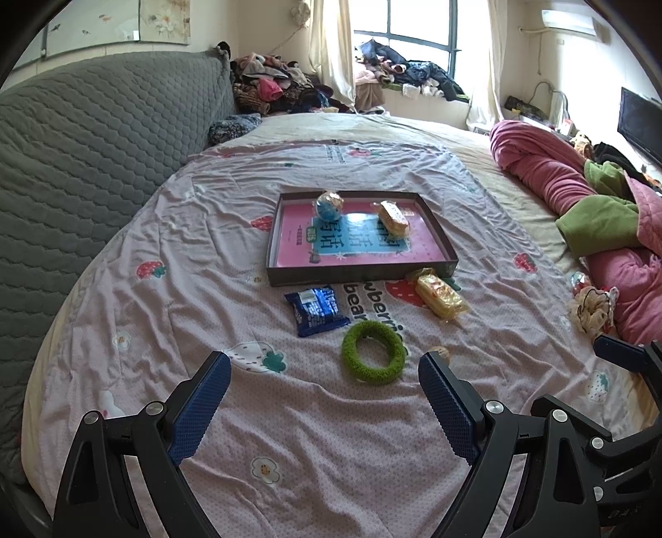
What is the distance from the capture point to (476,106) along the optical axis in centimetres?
204.5

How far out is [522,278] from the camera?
37.8 centimetres

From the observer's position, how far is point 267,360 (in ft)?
0.945

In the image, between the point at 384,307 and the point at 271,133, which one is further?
the point at 271,133

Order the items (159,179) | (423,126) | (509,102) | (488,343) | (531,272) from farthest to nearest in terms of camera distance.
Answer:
(509,102) → (423,126) → (159,179) → (531,272) → (488,343)

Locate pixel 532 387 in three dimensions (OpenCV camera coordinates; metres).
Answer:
(0.271, 0.137, 0.235)

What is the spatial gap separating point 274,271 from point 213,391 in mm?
282

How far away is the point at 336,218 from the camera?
47.5 centimetres

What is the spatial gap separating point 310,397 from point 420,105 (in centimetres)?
305.0

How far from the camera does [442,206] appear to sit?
1.758 ft

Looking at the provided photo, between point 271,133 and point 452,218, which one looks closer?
point 452,218

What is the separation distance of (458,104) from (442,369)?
3.260 m

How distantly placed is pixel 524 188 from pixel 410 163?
0.471m

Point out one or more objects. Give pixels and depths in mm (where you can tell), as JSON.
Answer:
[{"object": "yellow wrapped cake", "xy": [439, 294], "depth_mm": 330}, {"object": "blue packet", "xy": [317, 310], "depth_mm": 328}, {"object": "grey quilted headboard", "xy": [82, 165]}, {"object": "walnut", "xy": [444, 356]}, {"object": "blue foil ball", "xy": [328, 206], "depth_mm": 452}, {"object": "dark shallow tray", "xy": [360, 275], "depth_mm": 380}]

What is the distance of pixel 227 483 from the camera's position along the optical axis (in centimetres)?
18.3

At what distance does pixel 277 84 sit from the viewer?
4.641 ft

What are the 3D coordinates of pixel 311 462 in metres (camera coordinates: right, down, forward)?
(-0.015, 0.172, 0.203)

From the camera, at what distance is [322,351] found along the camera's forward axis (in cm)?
29.7
